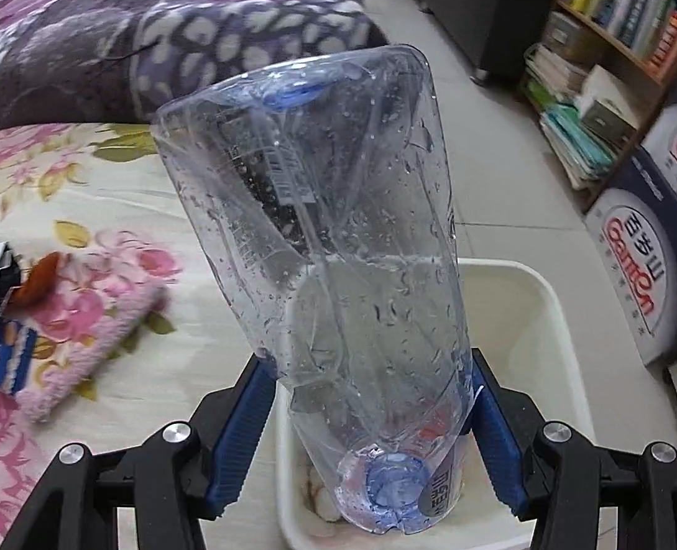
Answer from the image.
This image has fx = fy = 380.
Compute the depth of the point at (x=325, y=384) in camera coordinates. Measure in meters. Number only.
0.09
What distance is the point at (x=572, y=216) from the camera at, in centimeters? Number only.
74
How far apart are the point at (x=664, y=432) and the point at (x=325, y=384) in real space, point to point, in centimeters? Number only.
75
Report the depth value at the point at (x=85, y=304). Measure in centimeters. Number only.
25
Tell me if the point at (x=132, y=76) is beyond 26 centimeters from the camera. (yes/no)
Yes.
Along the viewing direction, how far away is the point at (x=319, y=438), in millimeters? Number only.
99
